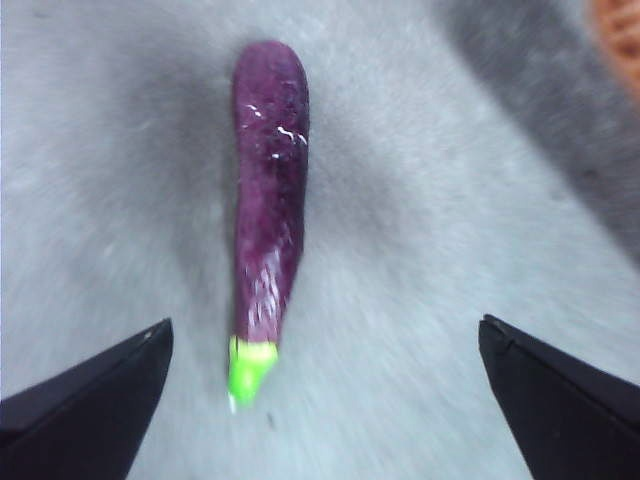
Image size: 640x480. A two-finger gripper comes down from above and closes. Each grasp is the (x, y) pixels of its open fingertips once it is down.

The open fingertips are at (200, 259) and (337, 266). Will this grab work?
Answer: Yes

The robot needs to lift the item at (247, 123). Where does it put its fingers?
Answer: [[218, 221], [325, 222]]

